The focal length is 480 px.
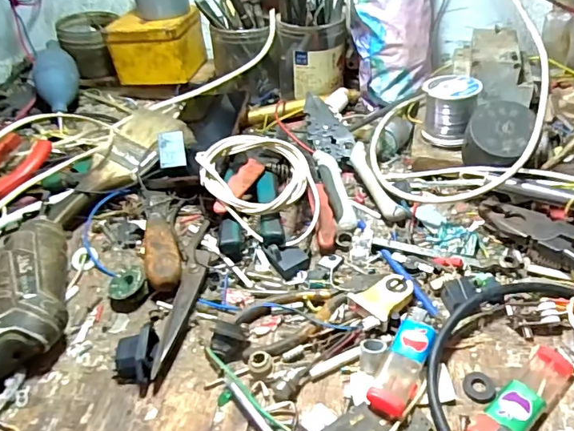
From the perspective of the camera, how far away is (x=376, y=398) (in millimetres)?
285

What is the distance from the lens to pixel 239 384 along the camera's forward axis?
0.314 metres

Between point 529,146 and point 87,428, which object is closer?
point 87,428

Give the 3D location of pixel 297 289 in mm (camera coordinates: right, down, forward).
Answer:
(8, 56, 368)

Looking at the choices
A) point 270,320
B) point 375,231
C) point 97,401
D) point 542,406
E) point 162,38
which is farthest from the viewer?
point 162,38

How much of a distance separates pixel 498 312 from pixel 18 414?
0.331 metres

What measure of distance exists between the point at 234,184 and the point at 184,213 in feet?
0.219

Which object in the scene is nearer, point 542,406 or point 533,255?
point 542,406

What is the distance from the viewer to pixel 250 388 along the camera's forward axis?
314 millimetres

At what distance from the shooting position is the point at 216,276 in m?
0.395

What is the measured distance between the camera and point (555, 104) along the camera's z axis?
0.452 meters

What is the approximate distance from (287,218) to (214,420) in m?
0.192

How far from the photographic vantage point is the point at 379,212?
1.424 ft

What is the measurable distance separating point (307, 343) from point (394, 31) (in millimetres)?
358

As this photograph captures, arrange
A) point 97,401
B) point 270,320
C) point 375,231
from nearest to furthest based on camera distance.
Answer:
point 97,401
point 270,320
point 375,231

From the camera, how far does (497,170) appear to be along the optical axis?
40.1cm

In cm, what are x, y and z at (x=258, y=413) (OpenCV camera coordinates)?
(-1.7, 12.0, 29.5)

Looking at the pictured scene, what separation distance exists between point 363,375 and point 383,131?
0.266 m

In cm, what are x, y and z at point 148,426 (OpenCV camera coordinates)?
(-8.6, 13.1, 30.6)

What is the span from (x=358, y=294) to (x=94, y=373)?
0.190m

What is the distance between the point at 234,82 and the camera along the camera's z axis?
0.607 meters

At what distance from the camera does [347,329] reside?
32.9 centimetres

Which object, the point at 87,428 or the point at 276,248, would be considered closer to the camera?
the point at 87,428
